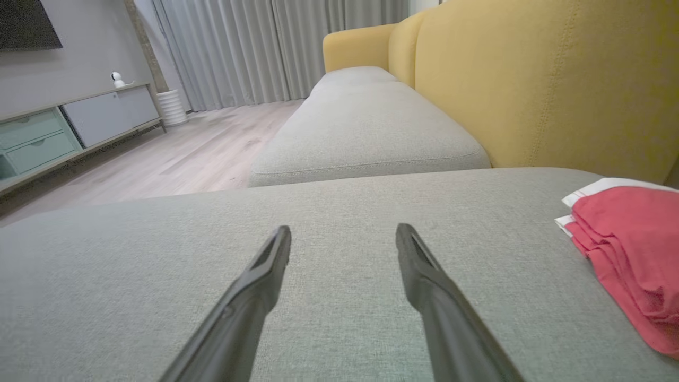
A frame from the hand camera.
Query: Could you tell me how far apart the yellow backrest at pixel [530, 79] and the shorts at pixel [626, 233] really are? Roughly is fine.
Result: 38 centimeters
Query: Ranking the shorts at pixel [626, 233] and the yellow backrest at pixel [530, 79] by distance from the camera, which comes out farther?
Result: The yellow backrest
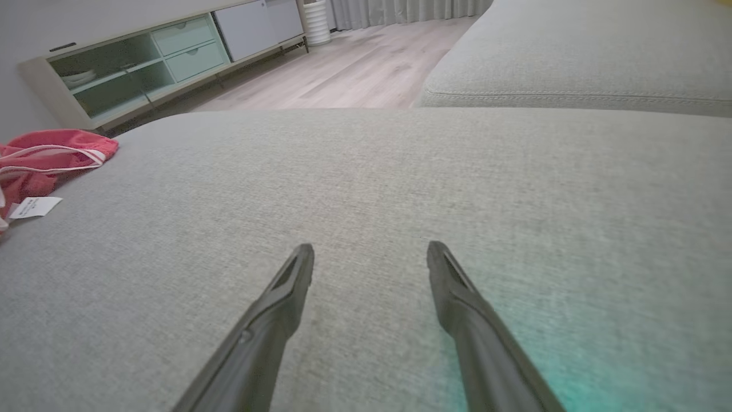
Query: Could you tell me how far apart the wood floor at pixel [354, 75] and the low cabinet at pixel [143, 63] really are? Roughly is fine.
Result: 124 centimeters
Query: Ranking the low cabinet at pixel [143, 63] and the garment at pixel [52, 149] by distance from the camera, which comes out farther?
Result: The low cabinet
